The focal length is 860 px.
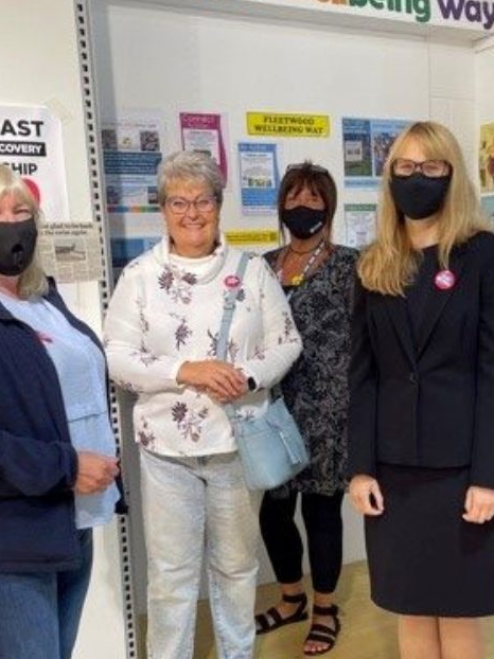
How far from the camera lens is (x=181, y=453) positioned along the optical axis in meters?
2.35

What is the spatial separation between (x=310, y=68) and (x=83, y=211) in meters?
1.36

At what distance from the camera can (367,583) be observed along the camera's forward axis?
11.3ft

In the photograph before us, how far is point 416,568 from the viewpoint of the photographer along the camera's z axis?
197 centimetres

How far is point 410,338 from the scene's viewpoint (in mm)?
1951

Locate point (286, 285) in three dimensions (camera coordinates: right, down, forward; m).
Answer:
(0.13, -0.14, 2.82)

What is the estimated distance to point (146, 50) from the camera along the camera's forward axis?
318cm

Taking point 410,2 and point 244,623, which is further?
point 410,2

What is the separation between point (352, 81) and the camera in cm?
357

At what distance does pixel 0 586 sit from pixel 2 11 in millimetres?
1598

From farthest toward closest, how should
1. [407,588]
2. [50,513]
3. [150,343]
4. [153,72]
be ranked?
[153,72] > [150,343] > [407,588] > [50,513]

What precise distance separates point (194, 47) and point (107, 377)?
141cm

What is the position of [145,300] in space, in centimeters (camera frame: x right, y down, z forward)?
(-27, -8, 239)

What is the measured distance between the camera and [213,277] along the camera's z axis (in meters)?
2.40

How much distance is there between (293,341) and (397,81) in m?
1.66

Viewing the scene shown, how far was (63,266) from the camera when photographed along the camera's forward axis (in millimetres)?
2524

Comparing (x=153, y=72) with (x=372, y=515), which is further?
(x=153, y=72)

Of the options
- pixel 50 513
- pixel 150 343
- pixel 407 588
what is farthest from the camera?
pixel 150 343

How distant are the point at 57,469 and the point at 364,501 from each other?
30.8 inches

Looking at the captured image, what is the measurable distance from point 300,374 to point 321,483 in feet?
1.21

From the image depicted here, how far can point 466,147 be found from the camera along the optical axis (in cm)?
389

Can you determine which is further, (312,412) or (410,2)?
(410,2)

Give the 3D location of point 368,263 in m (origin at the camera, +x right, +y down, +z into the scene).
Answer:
(0.29, -0.16, 2.03)
